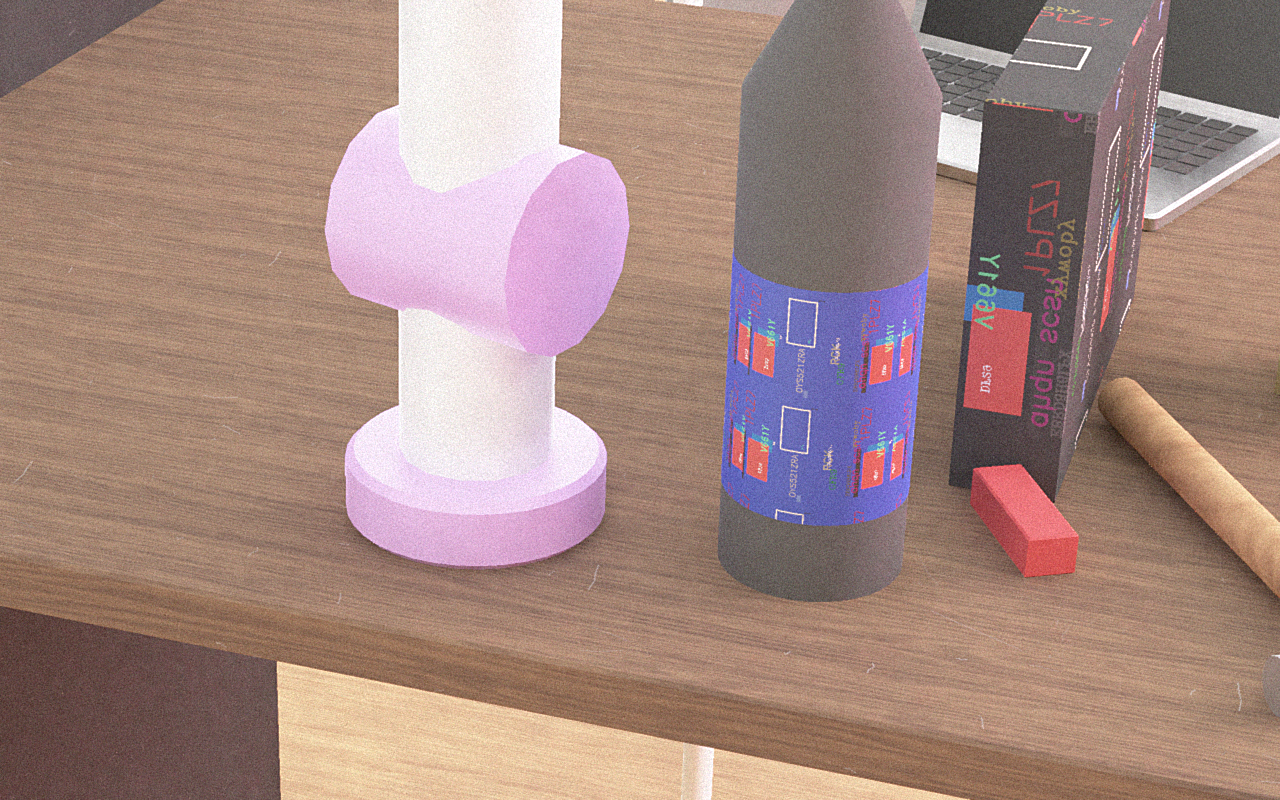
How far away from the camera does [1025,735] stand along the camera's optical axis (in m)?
1.132

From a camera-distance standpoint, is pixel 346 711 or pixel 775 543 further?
pixel 346 711

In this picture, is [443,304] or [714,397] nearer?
[443,304]

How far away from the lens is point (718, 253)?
1.606 metres

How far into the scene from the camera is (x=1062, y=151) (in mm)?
1250

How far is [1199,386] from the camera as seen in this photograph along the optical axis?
145.7 centimetres

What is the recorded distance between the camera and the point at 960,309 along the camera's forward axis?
60.69 inches

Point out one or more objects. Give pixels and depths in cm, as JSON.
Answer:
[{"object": "block", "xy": [1024, 521], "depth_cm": 126.2}]

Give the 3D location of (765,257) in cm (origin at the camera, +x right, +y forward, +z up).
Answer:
(5.5, 116.9, 6.2)

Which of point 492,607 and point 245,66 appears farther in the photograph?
point 245,66

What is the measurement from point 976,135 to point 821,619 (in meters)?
0.641

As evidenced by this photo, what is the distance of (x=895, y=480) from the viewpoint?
1.220 meters

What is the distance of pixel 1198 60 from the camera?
1830 millimetres

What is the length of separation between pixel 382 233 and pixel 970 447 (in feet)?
1.053

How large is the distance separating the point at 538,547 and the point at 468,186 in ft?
0.580

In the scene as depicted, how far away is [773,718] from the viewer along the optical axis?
1151 millimetres

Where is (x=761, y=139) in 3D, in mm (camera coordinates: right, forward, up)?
(52, 1151, 112)

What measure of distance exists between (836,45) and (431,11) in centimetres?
17.7
